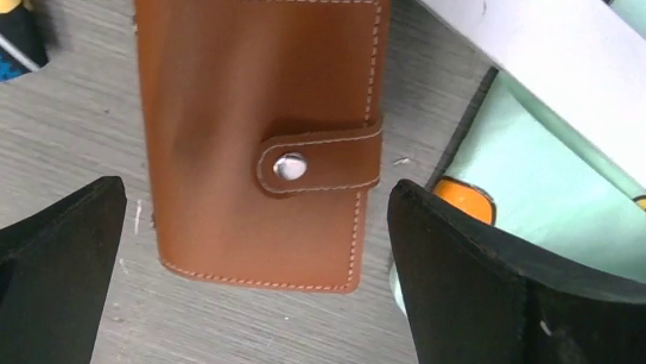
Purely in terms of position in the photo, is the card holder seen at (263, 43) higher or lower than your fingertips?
higher
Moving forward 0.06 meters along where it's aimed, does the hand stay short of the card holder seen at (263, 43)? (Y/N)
N
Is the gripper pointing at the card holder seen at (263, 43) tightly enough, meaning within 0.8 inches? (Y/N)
N
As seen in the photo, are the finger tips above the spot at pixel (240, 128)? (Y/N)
N
